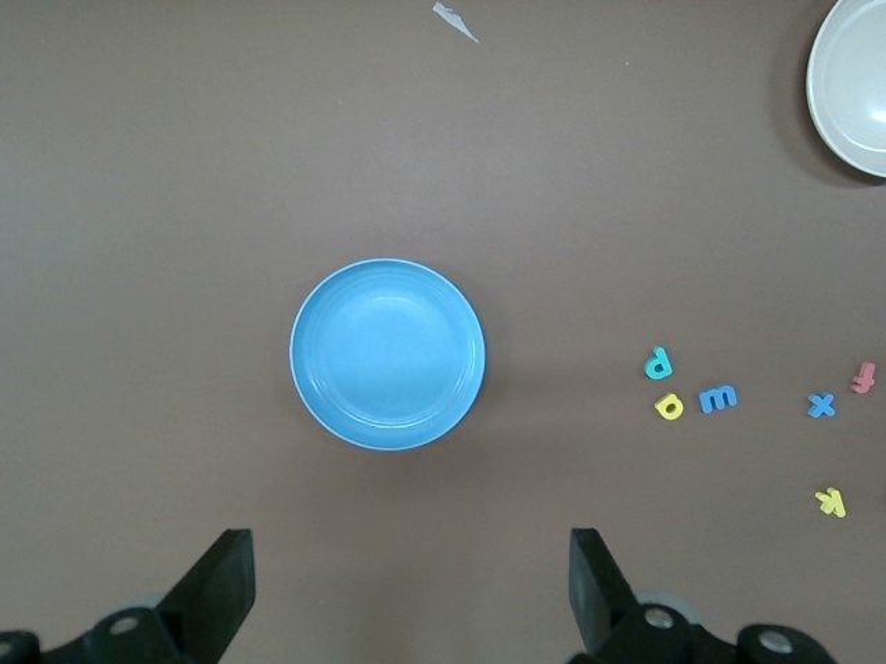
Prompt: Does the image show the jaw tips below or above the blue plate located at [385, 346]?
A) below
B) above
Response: A) below

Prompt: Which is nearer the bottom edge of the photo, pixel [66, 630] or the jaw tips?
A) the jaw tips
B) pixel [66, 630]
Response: B) pixel [66, 630]

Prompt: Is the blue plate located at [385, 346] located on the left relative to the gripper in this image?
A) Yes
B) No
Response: A) Yes

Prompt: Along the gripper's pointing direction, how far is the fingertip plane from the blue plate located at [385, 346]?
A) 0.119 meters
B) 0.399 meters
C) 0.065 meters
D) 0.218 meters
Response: B) 0.399 meters

